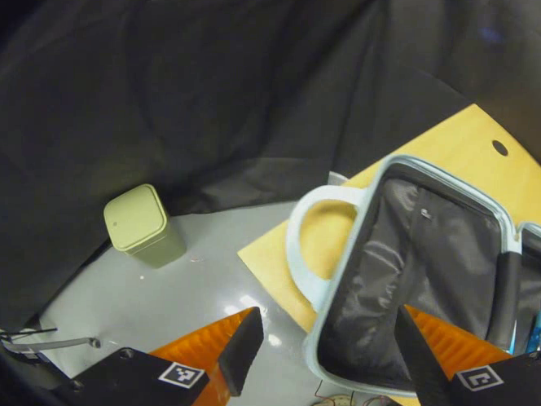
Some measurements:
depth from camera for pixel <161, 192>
802 millimetres.

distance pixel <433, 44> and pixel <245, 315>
813 millimetres.

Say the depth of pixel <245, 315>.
132 millimetres.

